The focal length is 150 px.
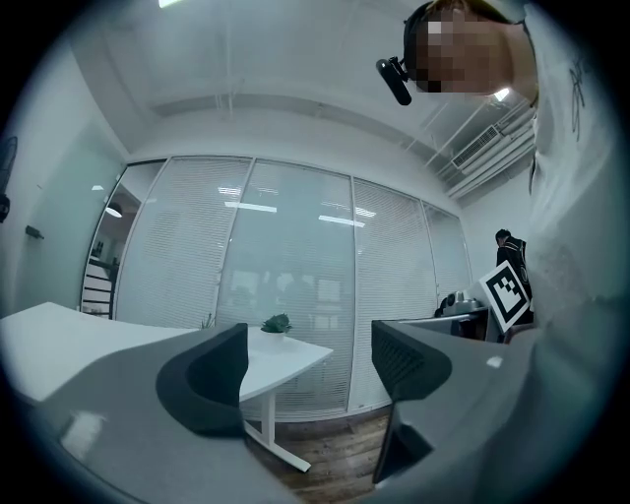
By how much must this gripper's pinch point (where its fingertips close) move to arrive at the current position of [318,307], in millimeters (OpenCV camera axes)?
(19, 372, 957)

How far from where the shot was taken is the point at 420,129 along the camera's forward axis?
5.029 feet

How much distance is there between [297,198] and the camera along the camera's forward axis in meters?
1.30

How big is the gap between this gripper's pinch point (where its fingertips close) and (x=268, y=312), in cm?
101.7

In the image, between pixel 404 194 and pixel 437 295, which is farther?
pixel 404 194

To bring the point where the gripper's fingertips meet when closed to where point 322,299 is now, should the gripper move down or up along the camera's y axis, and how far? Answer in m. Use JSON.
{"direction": "down", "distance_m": 0.317}

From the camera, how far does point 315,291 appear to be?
1096 millimetres

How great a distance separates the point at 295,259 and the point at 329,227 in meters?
0.40

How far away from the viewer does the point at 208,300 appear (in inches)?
35.78

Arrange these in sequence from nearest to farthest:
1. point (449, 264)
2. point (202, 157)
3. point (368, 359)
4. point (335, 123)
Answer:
point (368, 359), point (202, 157), point (449, 264), point (335, 123)

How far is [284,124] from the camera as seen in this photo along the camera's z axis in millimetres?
1569

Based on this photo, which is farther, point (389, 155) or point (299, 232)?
point (389, 155)

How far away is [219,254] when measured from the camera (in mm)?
1019

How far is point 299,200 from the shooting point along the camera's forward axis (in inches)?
50.96

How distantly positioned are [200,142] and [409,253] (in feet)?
8.68

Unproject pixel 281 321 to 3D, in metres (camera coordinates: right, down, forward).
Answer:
(-0.144, 0.302, 0.591)

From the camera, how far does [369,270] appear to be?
1.24 m

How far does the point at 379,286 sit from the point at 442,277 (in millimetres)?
971

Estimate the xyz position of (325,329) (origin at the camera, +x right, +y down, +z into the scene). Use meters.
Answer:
(0.079, 0.586, 1.029)

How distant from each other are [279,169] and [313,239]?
0.81 metres

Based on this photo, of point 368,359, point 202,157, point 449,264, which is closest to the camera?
point 368,359

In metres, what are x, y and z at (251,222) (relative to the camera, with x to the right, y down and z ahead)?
(-0.515, -0.227, 1.146)

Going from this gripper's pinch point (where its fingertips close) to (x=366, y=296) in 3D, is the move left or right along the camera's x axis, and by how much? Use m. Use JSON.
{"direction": "right", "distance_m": 0.422}

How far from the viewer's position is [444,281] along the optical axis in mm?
1422

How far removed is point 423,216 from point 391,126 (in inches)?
53.43

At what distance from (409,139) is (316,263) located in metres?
2.58

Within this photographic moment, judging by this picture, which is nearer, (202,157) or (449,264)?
(202,157)
